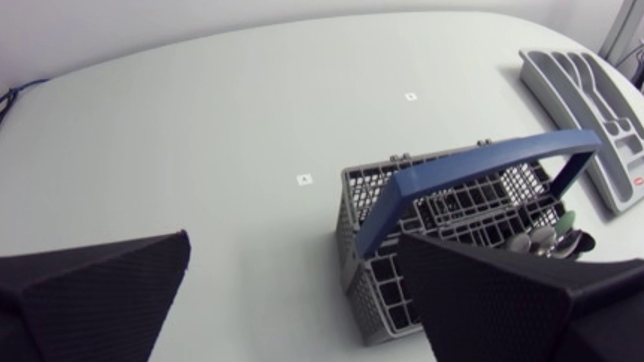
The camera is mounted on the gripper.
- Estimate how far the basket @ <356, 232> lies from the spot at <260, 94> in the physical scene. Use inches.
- Looks like 12.9 in.
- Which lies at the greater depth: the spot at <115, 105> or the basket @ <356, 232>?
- I'd go with the spot at <115, 105>.
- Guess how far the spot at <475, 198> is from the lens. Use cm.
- Roughly 29.4 cm from the viewpoint.
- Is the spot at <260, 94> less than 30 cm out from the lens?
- No.
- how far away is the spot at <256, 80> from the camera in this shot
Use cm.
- I'd estimate 53.3 cm.
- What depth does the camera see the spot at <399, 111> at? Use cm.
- About 50.8 cm.
